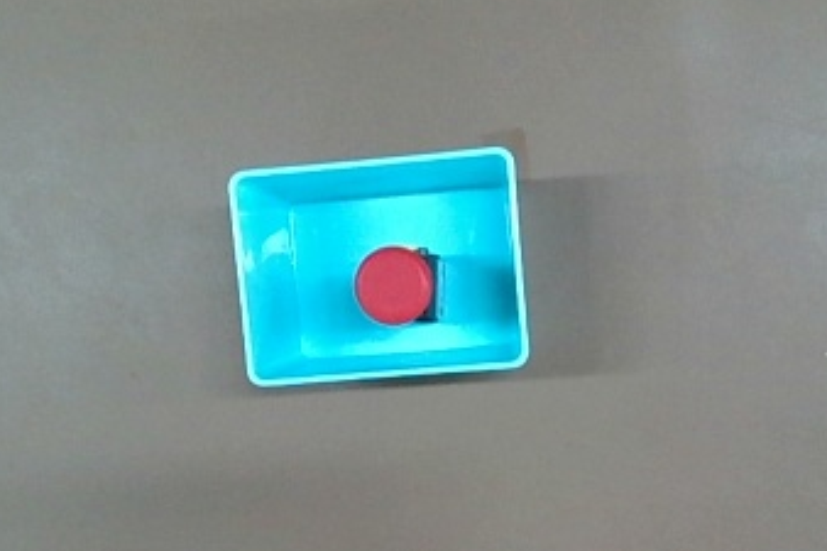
Exceeds 20 mm in width: the red button? Return a boolean.
true
depth from camera for the red button
Roughly is fine.
464 mm
